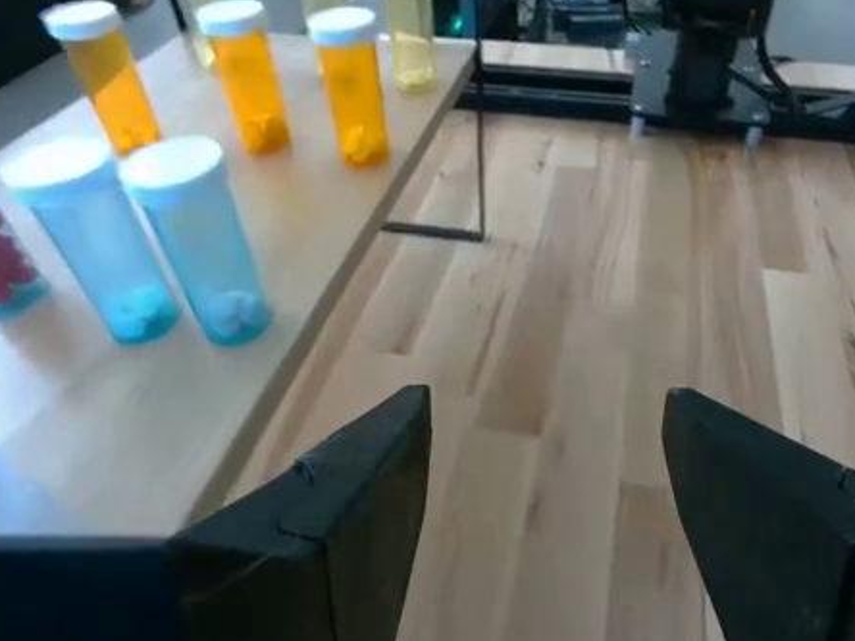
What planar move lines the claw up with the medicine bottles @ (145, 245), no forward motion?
Left: 12.1 cm and up: 0.8 cm
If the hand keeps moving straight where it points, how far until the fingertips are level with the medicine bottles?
Approximately 9.1 cm
